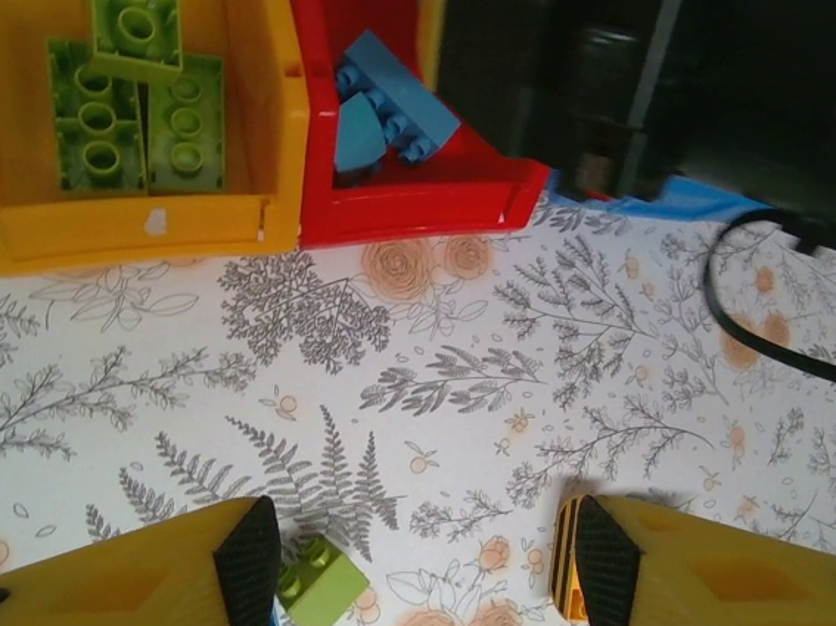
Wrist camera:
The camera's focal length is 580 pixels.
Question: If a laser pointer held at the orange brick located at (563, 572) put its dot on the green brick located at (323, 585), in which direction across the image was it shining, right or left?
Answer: left

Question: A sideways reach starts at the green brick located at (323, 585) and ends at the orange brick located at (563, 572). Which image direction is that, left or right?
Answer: right

